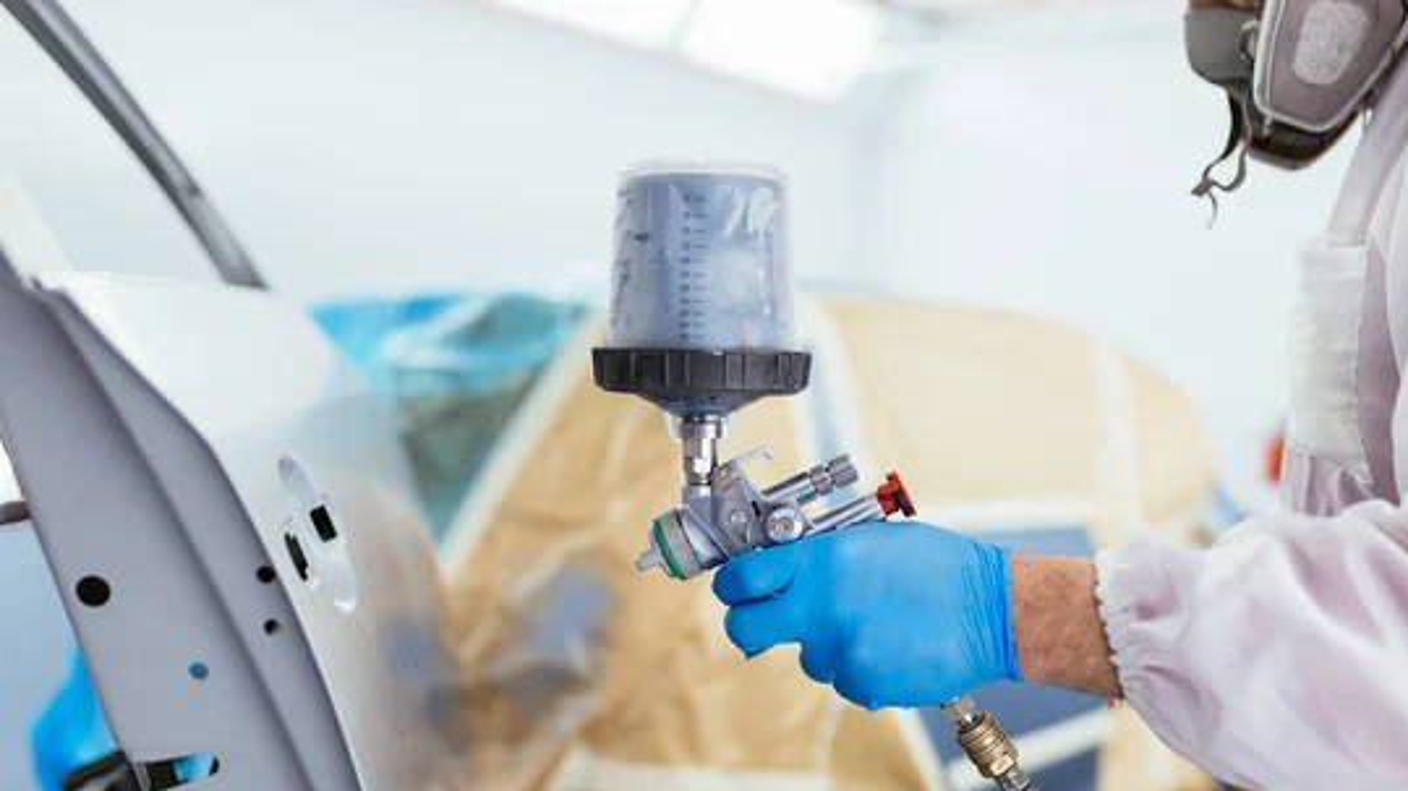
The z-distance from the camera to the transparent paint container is 838 millimeters.
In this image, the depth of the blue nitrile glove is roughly 878 millimeters.
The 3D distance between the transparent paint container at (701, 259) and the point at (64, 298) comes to 284 millimeters.
